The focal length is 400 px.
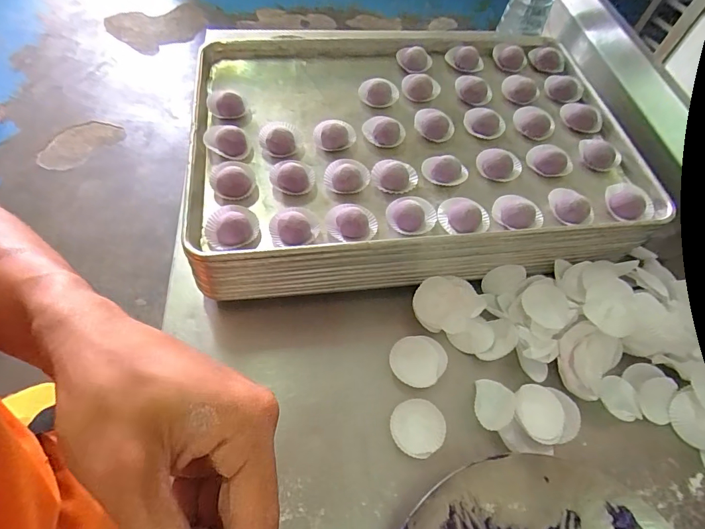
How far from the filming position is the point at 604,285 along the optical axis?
1.694 ft

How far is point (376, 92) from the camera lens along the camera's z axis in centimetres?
61.4

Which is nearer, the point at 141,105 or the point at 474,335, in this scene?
the point at 474,335

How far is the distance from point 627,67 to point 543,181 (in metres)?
0.518

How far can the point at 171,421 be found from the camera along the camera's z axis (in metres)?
0.148

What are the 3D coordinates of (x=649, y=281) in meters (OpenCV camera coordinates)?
(0.401, 0.023, 0.542)

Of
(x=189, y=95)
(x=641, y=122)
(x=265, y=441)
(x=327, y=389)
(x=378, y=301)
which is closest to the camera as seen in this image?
(x=265, y=441)

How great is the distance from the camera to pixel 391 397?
18.64 inches

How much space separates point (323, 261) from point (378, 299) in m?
0.117

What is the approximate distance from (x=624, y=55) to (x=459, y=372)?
77.9cm

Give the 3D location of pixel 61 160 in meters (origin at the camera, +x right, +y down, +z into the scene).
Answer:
(-1.261, -0.450, 1.745)

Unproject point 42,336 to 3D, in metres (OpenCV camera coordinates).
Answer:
(-0.129, 0.030, 0.168)

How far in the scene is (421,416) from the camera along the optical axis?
45.2 centimetres

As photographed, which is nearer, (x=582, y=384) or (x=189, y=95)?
(x=582, y=384)

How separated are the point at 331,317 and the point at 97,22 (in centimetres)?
240.7

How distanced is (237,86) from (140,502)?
1.907 ft

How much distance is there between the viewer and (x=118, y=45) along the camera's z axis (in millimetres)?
2030

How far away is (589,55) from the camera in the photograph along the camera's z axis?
0.843m

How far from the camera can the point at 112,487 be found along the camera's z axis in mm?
139

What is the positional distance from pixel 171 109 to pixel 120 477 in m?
2.070

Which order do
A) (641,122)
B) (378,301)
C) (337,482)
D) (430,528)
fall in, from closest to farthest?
1. (430,528)
2. (337,482)
3. (378,301)
4. (641,122)

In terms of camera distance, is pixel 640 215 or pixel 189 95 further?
pixel 189 95

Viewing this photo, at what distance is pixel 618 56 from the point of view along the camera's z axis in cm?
83.1
